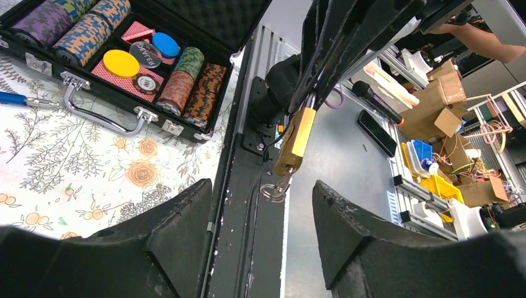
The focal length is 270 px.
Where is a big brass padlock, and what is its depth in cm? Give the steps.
Position in the image: (300, 126)
Edges: (285, 173), (305, 107)
Size in pixels = sqrt((305 - 285)^2 + (173 - 107)^2) = 69 px
True size ≈ 3.9 cm
Distance = focal length * true size / size in pixels = 270 * 3.9 / 69 = 15.3 cm
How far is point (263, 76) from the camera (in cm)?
63.9
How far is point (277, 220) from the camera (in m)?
0.475
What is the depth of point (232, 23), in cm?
52.3
